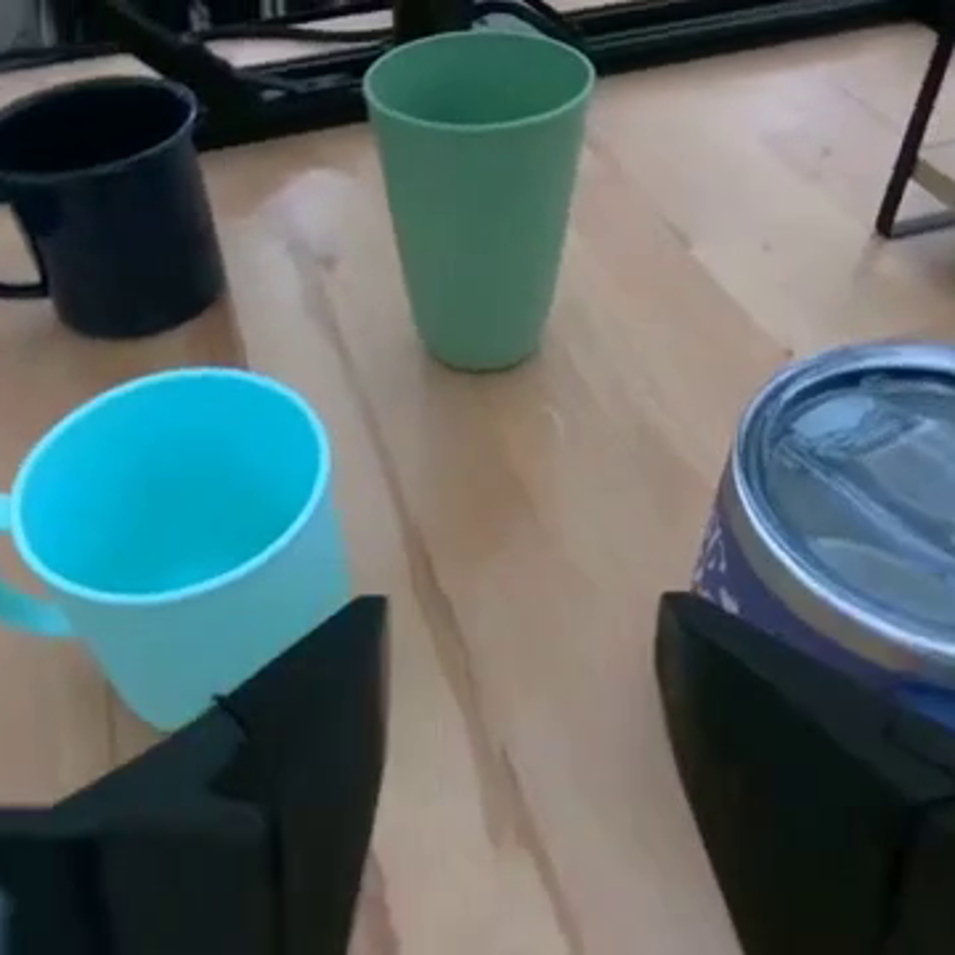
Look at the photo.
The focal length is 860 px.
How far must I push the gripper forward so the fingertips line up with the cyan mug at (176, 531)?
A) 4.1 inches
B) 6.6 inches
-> B
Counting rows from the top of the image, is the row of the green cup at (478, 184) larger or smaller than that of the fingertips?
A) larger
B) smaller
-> B
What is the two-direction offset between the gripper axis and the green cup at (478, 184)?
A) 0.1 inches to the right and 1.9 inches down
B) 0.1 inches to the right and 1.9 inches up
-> B
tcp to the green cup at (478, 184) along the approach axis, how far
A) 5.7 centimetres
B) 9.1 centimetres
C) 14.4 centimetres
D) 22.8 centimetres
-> D
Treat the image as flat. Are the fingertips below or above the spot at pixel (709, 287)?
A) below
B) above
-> A
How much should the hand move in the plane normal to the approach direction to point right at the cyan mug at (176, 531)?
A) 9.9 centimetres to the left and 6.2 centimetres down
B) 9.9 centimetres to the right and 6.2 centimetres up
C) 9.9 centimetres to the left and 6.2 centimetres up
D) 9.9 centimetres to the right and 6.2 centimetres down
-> A
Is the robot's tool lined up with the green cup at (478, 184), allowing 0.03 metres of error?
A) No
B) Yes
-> A
